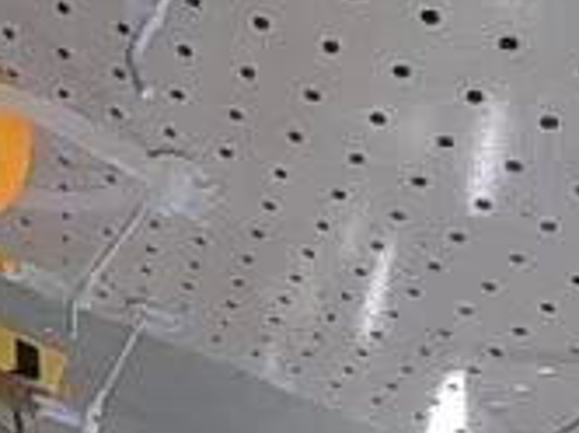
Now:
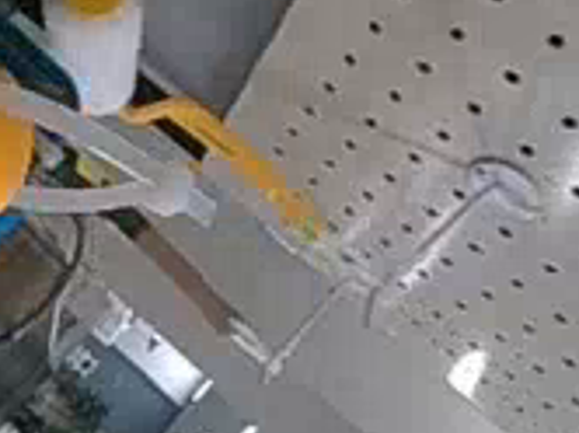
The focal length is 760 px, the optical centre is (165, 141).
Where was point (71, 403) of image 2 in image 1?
out of view
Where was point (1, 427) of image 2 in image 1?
out of view
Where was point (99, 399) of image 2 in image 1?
out of view
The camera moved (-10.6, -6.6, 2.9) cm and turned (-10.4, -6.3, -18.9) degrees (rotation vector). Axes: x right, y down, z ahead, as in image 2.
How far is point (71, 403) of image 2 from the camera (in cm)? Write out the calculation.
In image 1: out of view, so can't triangulate
Estimated depth ≈ 599.5 cm
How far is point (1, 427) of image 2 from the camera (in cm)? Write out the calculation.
In image 1: out of view, so can't triangulate
Estimated depth ≈ 579.3 cm
